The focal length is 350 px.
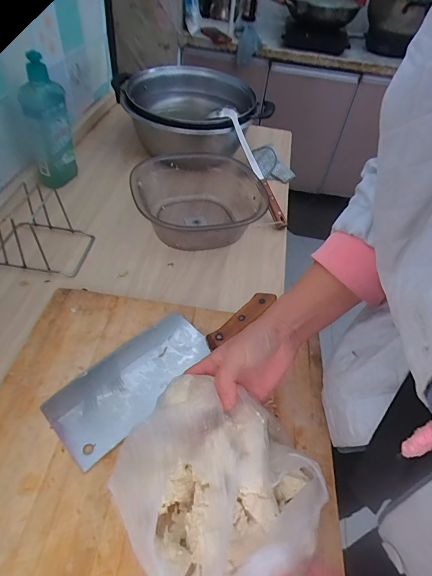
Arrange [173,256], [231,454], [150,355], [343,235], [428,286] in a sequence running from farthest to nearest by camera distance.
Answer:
[173,256]
[150,355]
[343,235]
[231,454]
[428,286]

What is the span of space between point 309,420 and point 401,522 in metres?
0.128

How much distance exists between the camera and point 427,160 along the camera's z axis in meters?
0.176

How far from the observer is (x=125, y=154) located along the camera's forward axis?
796mm

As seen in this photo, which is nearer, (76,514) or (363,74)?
(76,514)

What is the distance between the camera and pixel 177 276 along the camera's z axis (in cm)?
54.7

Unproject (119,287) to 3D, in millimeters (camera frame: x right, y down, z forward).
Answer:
(-139, -1, 510)

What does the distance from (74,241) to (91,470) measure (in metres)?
0.365

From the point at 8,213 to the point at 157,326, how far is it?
0.343m

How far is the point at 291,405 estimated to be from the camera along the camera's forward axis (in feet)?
1.328

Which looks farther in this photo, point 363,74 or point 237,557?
point 363,74

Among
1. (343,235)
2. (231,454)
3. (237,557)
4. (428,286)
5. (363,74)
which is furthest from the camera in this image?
(363,74)

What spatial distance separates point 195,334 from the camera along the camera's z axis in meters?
0.441

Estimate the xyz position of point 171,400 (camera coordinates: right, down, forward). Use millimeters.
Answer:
(-41, 103, 326)

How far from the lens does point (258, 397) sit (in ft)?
1.193

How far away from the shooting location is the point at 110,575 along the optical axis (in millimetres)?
290

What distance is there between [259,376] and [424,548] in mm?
178

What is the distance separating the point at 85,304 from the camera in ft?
1.533

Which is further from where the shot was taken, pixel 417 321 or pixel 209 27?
pixel 209 27

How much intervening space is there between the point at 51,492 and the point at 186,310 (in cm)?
24.5

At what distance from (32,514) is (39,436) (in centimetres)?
7.0

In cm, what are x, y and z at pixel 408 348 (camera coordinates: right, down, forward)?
(10.3, 3.2, 19.0)

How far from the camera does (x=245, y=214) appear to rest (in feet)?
2.039
